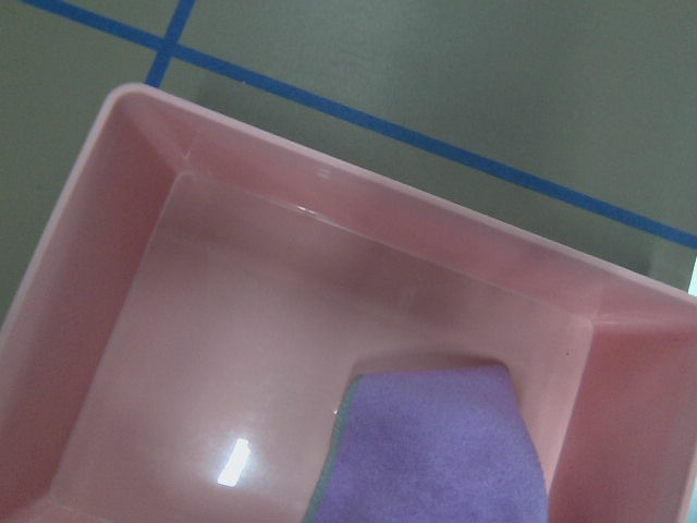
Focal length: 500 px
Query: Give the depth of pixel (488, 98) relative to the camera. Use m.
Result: Approx. 0.348m.
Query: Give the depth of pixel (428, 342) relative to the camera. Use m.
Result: Approx. 0.322m.
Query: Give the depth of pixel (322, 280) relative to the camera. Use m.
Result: Approx. 0.321m.
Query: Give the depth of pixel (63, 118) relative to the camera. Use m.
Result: Approx. 0.323m.
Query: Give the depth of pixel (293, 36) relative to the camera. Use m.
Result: Approx. 0.340m.
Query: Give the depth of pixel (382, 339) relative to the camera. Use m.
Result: Approx. 0.320m.
